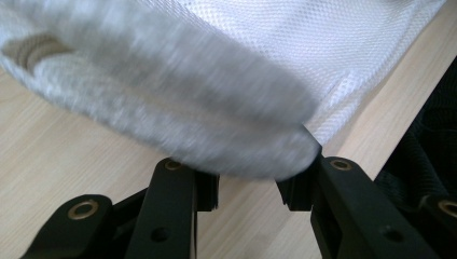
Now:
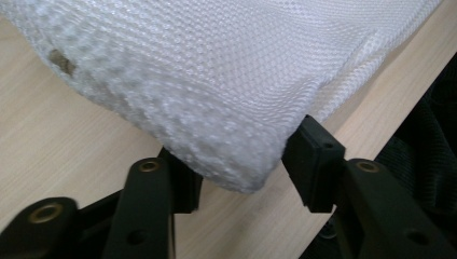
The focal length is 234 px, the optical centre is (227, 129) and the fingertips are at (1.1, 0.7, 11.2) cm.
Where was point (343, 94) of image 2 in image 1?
[320, 139]
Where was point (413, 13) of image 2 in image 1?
[387, 52]
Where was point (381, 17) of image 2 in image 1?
[355, 58]
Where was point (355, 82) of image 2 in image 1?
[331, 127]
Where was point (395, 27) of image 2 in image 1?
[369, 67]
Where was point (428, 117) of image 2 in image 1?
[415, 150]
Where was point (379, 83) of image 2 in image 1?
[362, 120]
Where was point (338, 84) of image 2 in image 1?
[314, 130]
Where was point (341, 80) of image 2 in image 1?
[316, 126]
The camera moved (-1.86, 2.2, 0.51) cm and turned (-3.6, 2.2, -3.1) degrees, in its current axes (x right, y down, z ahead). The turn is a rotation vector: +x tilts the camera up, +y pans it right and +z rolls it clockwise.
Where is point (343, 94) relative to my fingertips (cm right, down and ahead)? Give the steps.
Match in image 1: (320, 139)
Lens distortion: small
Without the rotation = (320, 139) rotated by (3.6, -2.2, 3.1) degrees = (309, 129)
Shift in y = 129 - 94 = 35 px
Pixels from centre = 129 - 129 = 0 px
Depth = (focal length * move down - pixels from centre * move ahead) / shift = (234 * 2.2 - 0 * 0.51) / 35 = (514.8 - 0) / 35 = 514.8 / 35 = 14.7 cm
Right of the camera = (x - centre x) * depth / focal length = (343 - 227) * 14.7 / 234 = 7.3 cm
Down from the camera = (y - centre y) * depth / focal length = (94 - 129) * 14.7 / 234 = -2.2 cm
From the fingertips = (right, down, depth) - fingertips = (7.3, -2.2, 14.7) - (1.1, 0.7, 11.2) = (6.2, -2.9, 3.5) cm
Between the fingers? no
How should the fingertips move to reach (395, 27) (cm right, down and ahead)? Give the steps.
Match in image 1: (369, 67)
Lens distortion: small
Without the rotation = (369, 67) rotated by (3.6, -2.2, 3.1) degrees = (363, 60)
Shift in y = 60 - 27 = 33 px
Pixels from centre = 60 - 129 = -69 px
Depth = (focal length * move down - pixels from centre * move ahead) / shift = (234 * 2.2 - (-69) * 0.51) / 33 = (514.8 - (-35.19)) / 33 = 549.99 / 33 = 16.7 cm
Right of the camera = (x - centre x) * depth / focal length = (395 - 227) * 16.7 / 234 = 12.0 cm
Down from the camera = (y - centre y) * depth / focal length = (27 - 129) * 16.7 / 234 = -7.3 cm
From the fingertips = (right, down, depth) - fingertips = (12.0, -7.3, 16.7) - (1.1, 0.7, 11.2) = (10.9, -8.0, 5.5) cm
Between the fingers? no
